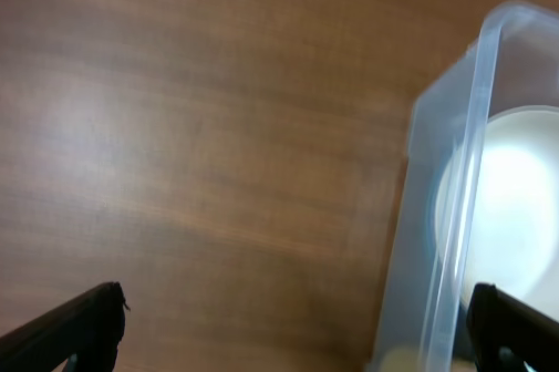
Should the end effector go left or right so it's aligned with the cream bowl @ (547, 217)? Right, that's it.
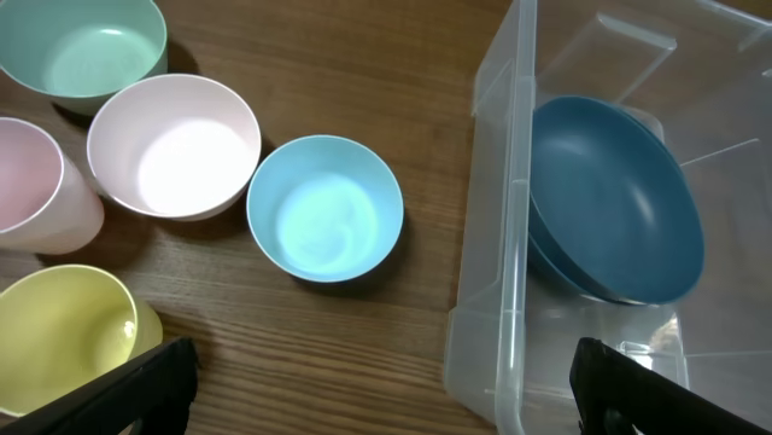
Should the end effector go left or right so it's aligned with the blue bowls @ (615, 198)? Right, that's it.
